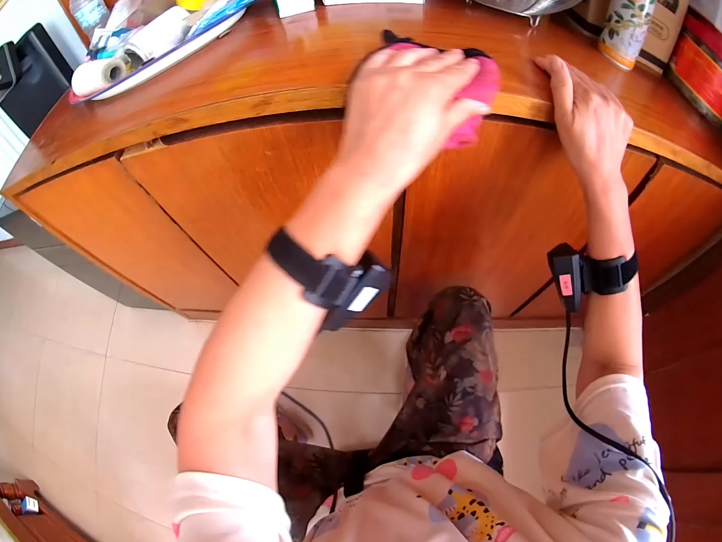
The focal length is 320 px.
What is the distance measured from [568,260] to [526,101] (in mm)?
156

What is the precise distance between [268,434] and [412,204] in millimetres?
302

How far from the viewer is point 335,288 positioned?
216mm

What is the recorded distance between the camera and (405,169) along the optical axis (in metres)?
0.202

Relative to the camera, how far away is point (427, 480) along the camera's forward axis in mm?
317

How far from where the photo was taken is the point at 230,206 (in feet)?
1.275

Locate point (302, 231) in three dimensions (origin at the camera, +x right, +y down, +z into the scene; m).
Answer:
(-0.038, -0.026, 0.207)

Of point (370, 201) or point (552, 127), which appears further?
point (552, 127)

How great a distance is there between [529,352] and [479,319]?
0.731 m

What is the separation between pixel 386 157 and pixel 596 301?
10.25 inches

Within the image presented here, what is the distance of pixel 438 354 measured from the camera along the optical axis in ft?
1.647

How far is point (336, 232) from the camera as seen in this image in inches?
7.89

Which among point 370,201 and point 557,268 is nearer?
point 370,201

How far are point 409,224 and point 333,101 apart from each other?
22.3cm

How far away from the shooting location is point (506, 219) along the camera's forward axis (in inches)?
15.94

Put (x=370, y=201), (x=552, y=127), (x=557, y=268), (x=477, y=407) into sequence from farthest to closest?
(x=477, y=407) > (x=557, y=268) > (x=552, y=127) > (x=370, y=201)

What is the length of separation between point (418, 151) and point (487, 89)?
3.70 inches

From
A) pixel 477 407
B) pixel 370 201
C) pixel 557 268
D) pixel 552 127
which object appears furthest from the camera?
pixel 477 407

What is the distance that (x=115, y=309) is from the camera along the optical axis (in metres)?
1.039

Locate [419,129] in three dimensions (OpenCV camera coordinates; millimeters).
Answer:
(39, -92, 192)

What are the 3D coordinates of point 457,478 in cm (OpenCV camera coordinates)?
(12.3, 25.0, 31.8)

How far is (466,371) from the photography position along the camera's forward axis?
0.472 metres

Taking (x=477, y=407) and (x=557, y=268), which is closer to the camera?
(x=557, y=268)
